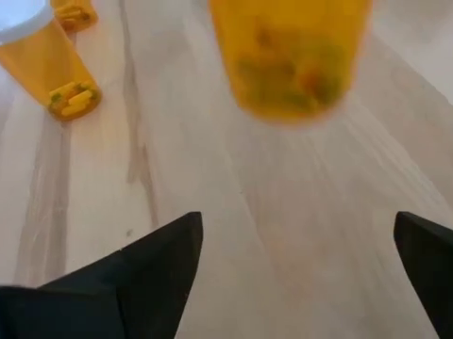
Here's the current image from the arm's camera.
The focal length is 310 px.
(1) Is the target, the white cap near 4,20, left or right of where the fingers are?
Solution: left
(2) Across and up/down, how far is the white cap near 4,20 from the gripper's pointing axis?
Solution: left by 0.152 meters, up by 0.074 meters
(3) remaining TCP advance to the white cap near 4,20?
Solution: 0.084 meters
